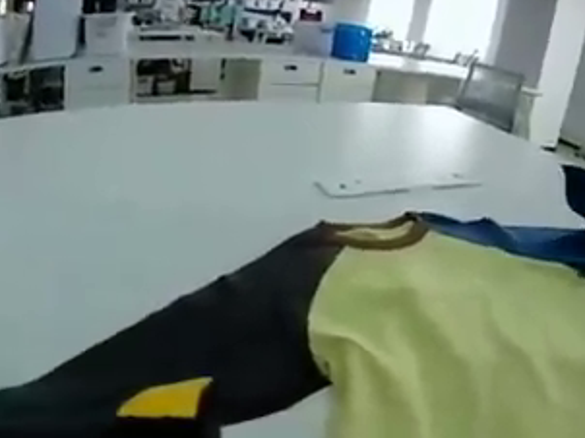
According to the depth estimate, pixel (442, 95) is 3.18 m from the camera.
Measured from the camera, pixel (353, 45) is 2.66 m away.
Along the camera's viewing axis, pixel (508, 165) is 0.77 m out.
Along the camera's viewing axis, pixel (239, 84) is 2.74 m out.
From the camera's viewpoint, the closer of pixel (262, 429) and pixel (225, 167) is pixel (262, 429).
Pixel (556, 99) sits 3.94 m from the camera.
